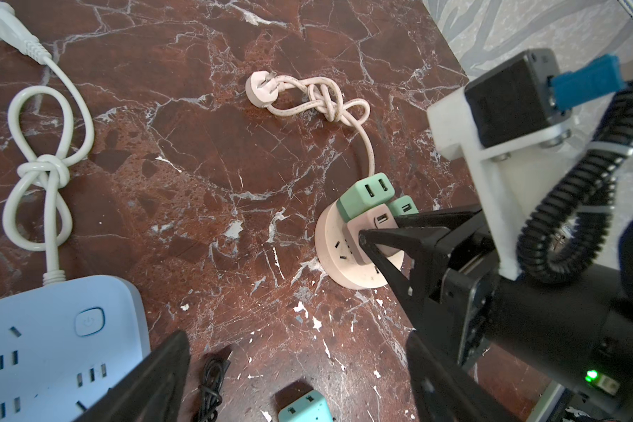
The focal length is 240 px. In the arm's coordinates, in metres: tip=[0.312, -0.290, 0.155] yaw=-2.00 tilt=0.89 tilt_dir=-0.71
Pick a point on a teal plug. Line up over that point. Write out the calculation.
Teal plug: at (304, 407)
Going straight down, the gripper lands at: (244, 326)
Gap right in the picture ≈ 0.051 m
Gap up in the picture ≈ -0.058 m
Picture right, in the arm's axes = (cos(yaw), sin(yaw)) = (cos(-2.00), sin(-2.00)) = (-0.416, -0.909)
Picture up, in the arm's axes = (-sin(yaw), cos(yaw)) = (0.909, -0.416)
Move = gap right · picture right + gap up · picture up = 0.051 · (-0.416, -0.909) + (-0.058) · (0.909, -0.416) = (-0.074, -0.022) m
Goal = tip + move = (0.312, -0.290) + (-0.074, -0.022) = (0.238, -0.312) m
Length of the move = √((-0.074)² + (-0.022)²) = 0.077 m
Lined up to begin with (within 0.02 m)? 0.077 ≥ 0.02, so no
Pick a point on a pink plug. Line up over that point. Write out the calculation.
Pink plug: at (355, 237)
Going straight down, the gripper lands at: (244, 326)
Gap right in the picture ≈ 0.086 m
Gap up in the picture ≈ 0.070 m
Picture right, in the arm's axes = (cos(yaw), sin(yaw)) = (cos(-2.00), sin(-2.00)) = (-0.416, -0.909)
Picture up, in the arm's axes = (-sin(yaw), cos(yaw)) = (0.909, -0.416)
Move = gap right · picture right + gap up · picture up = 0.086 · (-0.416, -0.909) + 0.070 · (0.909, -0.416) = (0.028, -0.107) m
Goal = tip + move = (0.312, -0.290) + (0.028, -0.107) = (0.340, -0.397) m
Length of the move = √(0.028² + (-0.107)²) = 0.111 m
Lined up to begin with (within 0.02 m)? 0.111 ≥ 0.02, so no
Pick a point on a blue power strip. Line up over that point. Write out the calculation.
Blue power strip: at (46, 339)
Going straight down, the gripper lands at: (244, 326)
Gap right in the picture ≈ -0.130 m
Gap up in the picture ≈ -0.004 m
Picture right, in the arm's axes = (cos(yaw), sin(yaw)) = (cos(-2.00), sin(-2.00)) = (-0.416, -0.909)
Picture up, in the arm's axes = (-sin(yaw), cos(yaw)) = (0.909, -0.416)
Move = gap right · picture right + gap up · picture up = -0.130 · (-0.416, -0.909) + (-0.004) · (0.909, -0.416) = (0.050, 0.120) m
Goal = tip + move = (0.312, -0.290) + (0.050, 0.120) = (0.362, -0.170) m
Length of the move = √(0.050² + 0.120²) = 0.130 m
Lined up to begin with (within 0.02 m)? 0.130 ≥ 0.02, so no
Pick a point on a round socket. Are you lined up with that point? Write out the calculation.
Round socket: at (339, 266)
Going straight down, the gripper lands at: (244, 326)
Gap right in the picture ≈ 0.089 m
Gap up in the picture ≈ 0.052 m
Picture right, in the arm's axes = (cos(yaw), sin(yaw)) = (cos(-2.00), sin(-2.00)) = (-0.416, -0.909)
Picture up, in the arm's axes = (-sin(yaw), cos(yaw)) = (0.909, -0.416)
Move = gap right · picture right + gap up · picture up = 0.089 · (-0.416, -0.909) + 0.052 · (0.909, -0.416) = (0.010, -0.103) m
Goal = tip + move = (0.312, -0.290) + (0.010, -0.103) = (0.322, -0.393) m
Length of the move = √(0.010² + (-0.103)²) = 0.103 m
Lined up (within 0.02 m)? 0.103 ≥ 0.02, so no
